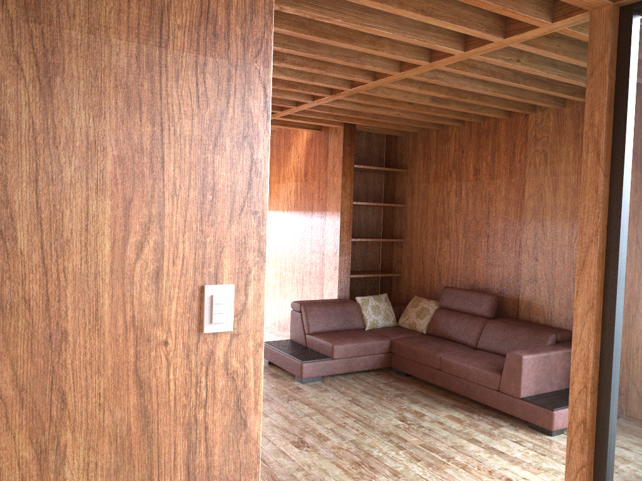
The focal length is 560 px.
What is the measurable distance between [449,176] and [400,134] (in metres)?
0.85

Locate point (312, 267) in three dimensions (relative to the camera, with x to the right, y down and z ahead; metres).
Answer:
(-0.19, 0.26, 6.11)

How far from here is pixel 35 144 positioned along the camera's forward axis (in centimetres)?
122

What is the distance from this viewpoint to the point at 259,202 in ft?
4.96

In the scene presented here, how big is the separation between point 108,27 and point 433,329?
4299 mm

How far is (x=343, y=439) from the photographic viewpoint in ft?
11.2

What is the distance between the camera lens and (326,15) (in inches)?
102

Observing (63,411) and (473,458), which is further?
(473,458)

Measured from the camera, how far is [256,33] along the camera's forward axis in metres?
1.48

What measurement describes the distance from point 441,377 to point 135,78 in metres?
3.69

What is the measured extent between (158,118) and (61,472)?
865 millimetres

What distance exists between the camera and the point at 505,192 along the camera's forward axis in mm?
4894

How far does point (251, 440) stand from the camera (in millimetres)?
1539

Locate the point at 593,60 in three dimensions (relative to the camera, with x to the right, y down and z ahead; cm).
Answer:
(114, -79, 240)

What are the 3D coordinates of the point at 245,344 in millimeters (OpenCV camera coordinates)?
(-231, 276, 1514)

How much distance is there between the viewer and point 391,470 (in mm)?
3018

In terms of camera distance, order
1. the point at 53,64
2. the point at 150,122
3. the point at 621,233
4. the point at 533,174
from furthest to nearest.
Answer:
the point at 533,174 > the point at 621,233 > the point at 150,122 > the point at 53,64

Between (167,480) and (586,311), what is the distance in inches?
72.9

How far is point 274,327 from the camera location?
6.84 meters

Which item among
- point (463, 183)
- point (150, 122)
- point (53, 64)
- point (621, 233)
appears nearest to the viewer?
point (53, 64)

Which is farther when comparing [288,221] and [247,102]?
[288,221]

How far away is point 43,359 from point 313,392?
3243 millimetres
